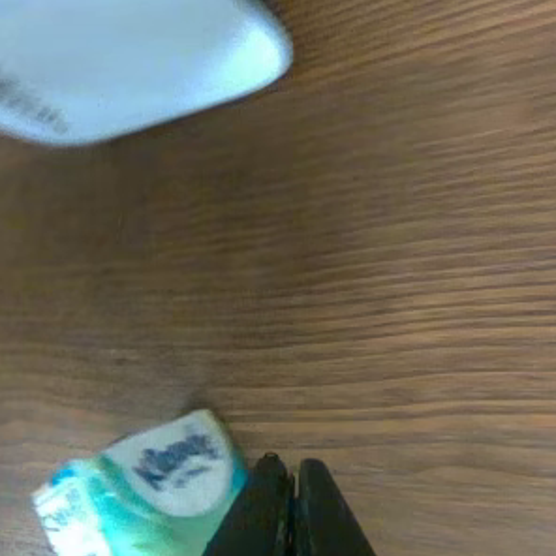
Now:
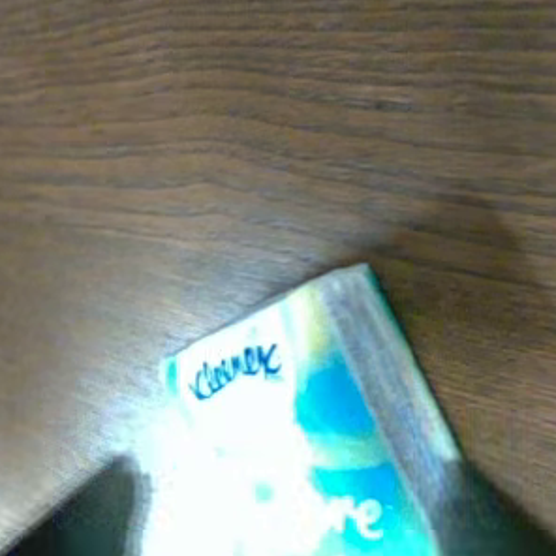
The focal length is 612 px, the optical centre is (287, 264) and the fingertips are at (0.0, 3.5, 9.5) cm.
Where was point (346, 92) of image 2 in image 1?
[101, 354]
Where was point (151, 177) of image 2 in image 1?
out of view
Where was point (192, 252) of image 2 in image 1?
[15, 472]
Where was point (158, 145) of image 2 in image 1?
out of view
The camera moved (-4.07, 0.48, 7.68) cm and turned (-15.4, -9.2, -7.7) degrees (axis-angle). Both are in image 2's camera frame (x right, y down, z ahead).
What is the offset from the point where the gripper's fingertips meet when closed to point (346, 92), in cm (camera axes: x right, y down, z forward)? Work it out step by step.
Same point in image 1: (101, 354)
Lens distortion: small
Without the rotation = (101, 354) rotated by (15.4, 9.2, 7.7) degrees = (205, 170)
Parallax in x = 205 - 346 = -141 px
Pixels from centre = 205 - 287 = -82 px
Depth = (focal length * move right - pixels from centre * move ahead) / parallax = (612 * (-4.07) - (-82) * 7.68) / (-141) = (-2490.84 - (-629.76)) / (-141) = -1861.08 / (-141) = 13.2 cm
Right of the camera = (x - centre x) * depth / focal length = (346 - 287) * 13.2 / 612 = 1.3 cm
Down from the camera = (y - centre y) * depth / focal length = (92 - 264) * 13.2 / 612 = -3.7 cm
Offset = (right, down, depth) - fingertips = (1.3, -3.7, 13.2) - (0.0, 3.5, 9.5) = (1.3, -7.2, 3.7) cm
Would the fingertips close on that exact spot? no
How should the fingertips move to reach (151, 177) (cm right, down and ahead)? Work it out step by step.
Same point in image 1: out of view, so can't triangulate
Depth by eye: about 17.0 cm
Right of the camera = (x - centre x) * depth / focal length = (151 - 287) * 17.0 / 612 = -3.8 cm
Down from the camera = (y - centre y) * depth / focal length = (177 - 264) * 17.0 / 612 = -2.4 cm
Offset = (right, down, depth) - fingertips = (-3.8, -2.4, 17.0) - (0.0, 3.5, 9.5) = (-3.8, -5.9, 7.5) cm
Would the fingertips close on that exact spot? no
